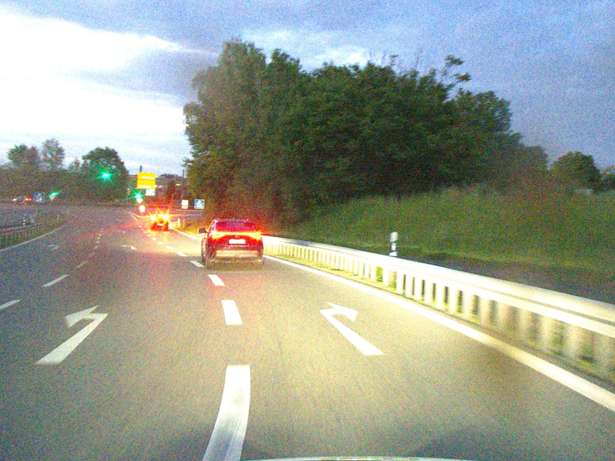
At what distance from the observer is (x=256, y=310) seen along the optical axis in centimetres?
1135

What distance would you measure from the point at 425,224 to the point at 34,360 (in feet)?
48.4

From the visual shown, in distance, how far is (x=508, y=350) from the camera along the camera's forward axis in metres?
7.52

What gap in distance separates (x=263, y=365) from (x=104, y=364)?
5.71 ft

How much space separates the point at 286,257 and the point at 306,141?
10.1 m

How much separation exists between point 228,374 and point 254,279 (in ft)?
35.4

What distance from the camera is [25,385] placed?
19.9 ft

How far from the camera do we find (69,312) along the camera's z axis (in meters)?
10.9

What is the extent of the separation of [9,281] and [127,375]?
11.5m

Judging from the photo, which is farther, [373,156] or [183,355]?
[373,156]

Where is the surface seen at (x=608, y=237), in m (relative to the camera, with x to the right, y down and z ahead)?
(5.13, 0.11, 10.35)

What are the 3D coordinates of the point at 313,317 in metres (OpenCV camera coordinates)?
(0.10, 1.39, 10.50)

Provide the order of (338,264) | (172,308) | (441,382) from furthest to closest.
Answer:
(338,264), (172,308), (441,382)

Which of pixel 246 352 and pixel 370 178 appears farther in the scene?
pixel 370 178

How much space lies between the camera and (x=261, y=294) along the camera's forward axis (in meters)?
13.7

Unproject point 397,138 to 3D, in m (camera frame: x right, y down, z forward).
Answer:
(4.70, -4.55, 32.11)

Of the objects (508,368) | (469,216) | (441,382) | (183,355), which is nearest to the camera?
(441,382)

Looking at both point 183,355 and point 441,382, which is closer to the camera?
point 441,382

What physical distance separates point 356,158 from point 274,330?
24511mm

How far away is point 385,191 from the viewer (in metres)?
35.0

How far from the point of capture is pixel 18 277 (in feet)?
57.7

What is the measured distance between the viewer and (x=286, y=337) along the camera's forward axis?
27.9 ft

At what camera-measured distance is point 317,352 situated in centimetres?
758
